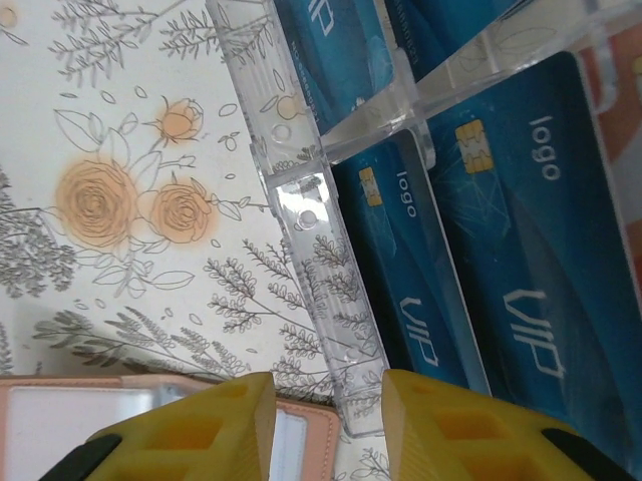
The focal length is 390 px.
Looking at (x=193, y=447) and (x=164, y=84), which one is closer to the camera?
(x=193, y=447)

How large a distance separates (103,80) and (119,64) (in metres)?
0.010

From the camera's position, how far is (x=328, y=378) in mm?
174

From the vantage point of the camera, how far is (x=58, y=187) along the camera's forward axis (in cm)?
17.8

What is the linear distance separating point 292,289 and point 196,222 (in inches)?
2.02

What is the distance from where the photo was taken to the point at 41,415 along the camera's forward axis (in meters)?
0.167

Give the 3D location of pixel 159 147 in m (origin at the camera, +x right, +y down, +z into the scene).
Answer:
(-0.071, -0.040, 0.169)

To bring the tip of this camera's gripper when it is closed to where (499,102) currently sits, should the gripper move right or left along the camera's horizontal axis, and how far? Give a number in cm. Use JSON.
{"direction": "right", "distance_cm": 3.3}

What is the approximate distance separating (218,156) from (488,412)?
0.456 ft

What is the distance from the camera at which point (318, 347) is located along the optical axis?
0.565ft

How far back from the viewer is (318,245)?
0.166 m

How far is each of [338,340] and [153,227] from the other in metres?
0.096

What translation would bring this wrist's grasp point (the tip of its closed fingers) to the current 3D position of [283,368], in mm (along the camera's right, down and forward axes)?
(-19, 22, 83)

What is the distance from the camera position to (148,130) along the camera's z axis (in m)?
0.169

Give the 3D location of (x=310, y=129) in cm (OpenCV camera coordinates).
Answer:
(-0.6, -4.5, 15.9)

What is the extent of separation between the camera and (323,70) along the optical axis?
0.372 feet

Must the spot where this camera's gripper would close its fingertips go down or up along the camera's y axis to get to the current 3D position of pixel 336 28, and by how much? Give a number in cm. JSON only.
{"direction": "up", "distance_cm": 9.1}

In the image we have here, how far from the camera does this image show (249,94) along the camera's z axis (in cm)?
16.1

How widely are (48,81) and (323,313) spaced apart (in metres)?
0.159

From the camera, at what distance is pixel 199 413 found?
0.071 m

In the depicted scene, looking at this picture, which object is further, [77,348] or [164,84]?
[77,348]

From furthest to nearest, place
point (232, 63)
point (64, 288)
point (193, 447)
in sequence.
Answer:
point (64, 288), point (232, 63), point (193, 447)

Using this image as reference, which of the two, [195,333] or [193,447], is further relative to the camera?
[195,333]

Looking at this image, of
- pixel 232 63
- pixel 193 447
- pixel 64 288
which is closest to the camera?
pixel 193 447

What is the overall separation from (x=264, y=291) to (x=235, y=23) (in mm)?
112

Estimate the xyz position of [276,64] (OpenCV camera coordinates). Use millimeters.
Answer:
(-19, -71, 158)

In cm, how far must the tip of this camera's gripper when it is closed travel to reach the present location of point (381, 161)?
5.8
